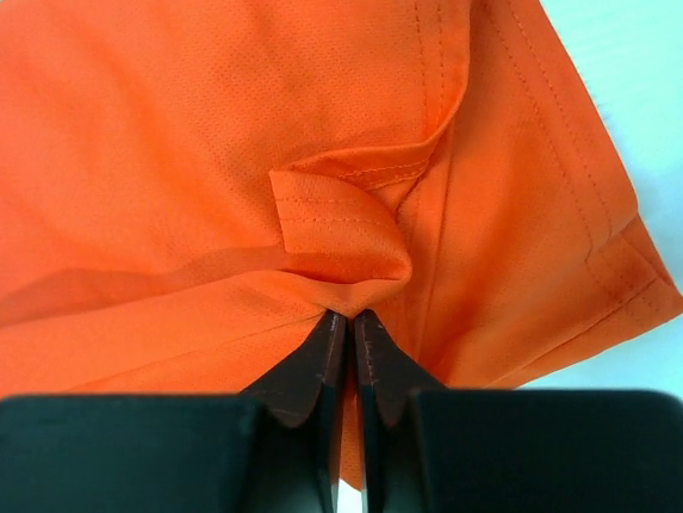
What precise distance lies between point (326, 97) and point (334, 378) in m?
0.092

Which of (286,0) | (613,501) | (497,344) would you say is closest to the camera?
(613,501)

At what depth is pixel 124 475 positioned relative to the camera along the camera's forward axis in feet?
0.101

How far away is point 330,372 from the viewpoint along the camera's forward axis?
95mm

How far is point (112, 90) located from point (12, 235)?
7.6 centimetres

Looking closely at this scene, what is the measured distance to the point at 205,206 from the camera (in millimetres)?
166

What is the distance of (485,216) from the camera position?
15.5cm

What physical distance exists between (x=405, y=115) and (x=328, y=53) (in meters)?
0.030

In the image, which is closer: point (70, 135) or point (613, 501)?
point (613, 501)

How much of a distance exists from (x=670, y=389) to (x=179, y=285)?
191 millimetres

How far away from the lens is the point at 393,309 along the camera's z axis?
0.156 metres

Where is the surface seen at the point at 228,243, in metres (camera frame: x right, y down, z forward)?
(-0.040, -0.004, 0.168)

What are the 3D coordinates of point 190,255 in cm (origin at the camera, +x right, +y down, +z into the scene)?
(-5.5, 0.0, 17.2)

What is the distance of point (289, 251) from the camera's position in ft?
0.509

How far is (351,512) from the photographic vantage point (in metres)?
0.209

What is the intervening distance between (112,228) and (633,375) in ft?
0.675

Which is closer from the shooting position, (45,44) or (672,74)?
(672,74)

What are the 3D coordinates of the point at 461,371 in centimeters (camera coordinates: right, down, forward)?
(4.2, 4.0, 16.5)

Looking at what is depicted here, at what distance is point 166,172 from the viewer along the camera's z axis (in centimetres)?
16.7

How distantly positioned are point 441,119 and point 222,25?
0.242 ft

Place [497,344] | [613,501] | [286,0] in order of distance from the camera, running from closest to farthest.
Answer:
[613,501], [286,0], [497,344]

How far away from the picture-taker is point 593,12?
0.150 metres

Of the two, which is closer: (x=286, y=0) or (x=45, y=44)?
(x=286, y=0)
